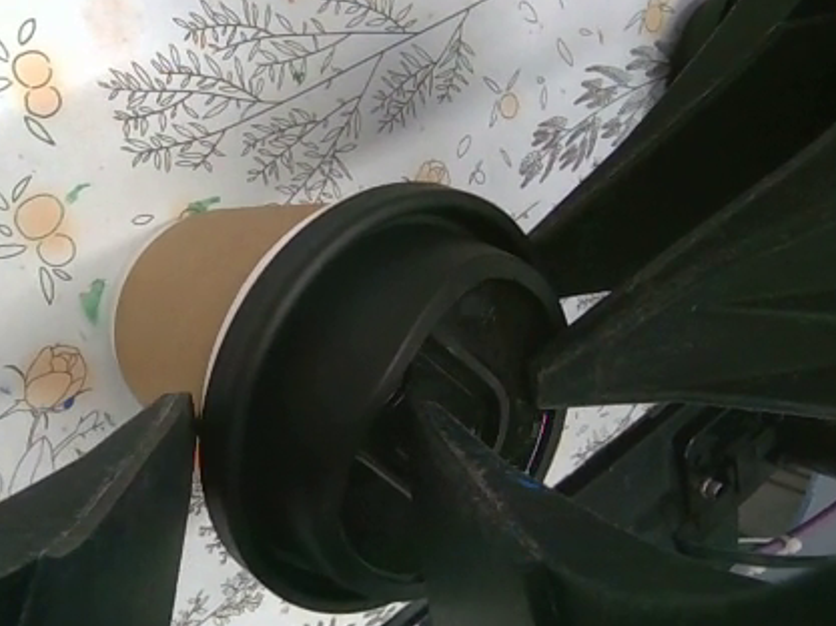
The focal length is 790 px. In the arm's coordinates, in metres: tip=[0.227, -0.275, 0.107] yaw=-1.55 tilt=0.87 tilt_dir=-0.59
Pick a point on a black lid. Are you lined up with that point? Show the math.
Black lid: at (407, 289)
Where the gripper would land if it went straight down: (297, 417)
Gap right in the picture ≈ 0.010 m
Gap up in the picture ≈ 0.026 m
Picture right, in the arm's axes = (cos(yaw), sin(yaw)) = (cos(-1.55), sin(-1.55)) = (0.021, -1.000)
Picture up, in the arm's axes = (-sin(yaw), cos(yaw)) = (1.000, 0.021)
Move = gap right * picture right + gap up * picture up = 0.010 * (0.021, -1.000) + 0.026 * (1.000, 0.021) = (0.026, -0.009) m
Target = tip + move = (0.227, -0.275) + (0.026, -0.009) = (0.253, -0.284) m
Length of the move = sqrt(0.026^2 + (-0.009)^2) = 0.028 m
Lined up (within 0.02 m)? 0.028 >= 0.02, so no
